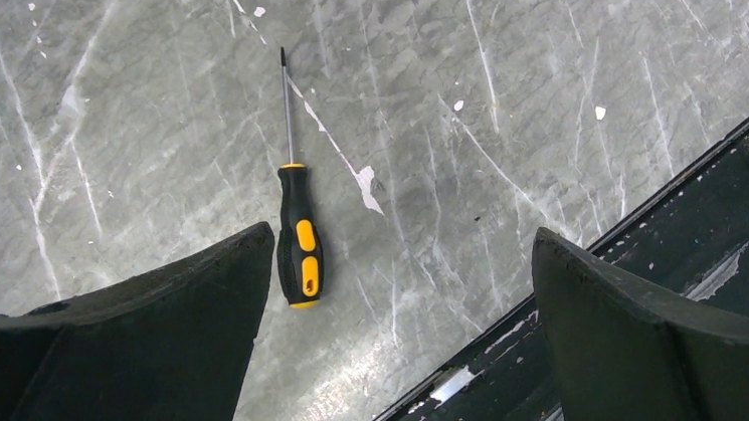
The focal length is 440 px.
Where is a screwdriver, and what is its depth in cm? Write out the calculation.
Location: (298, 249)
Edges: (282, 47), (304, 308)
Span in pixels = √((304 - 282)² + (308 - 47)²) = 262 px
True span ≈ 16.0 cm
Depth = focal length × true span / span in pixels = 440 × 16.0 / 262 = 26.9 cm
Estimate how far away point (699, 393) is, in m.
0.060
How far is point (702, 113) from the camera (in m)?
0.332
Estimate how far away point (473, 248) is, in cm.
29.1
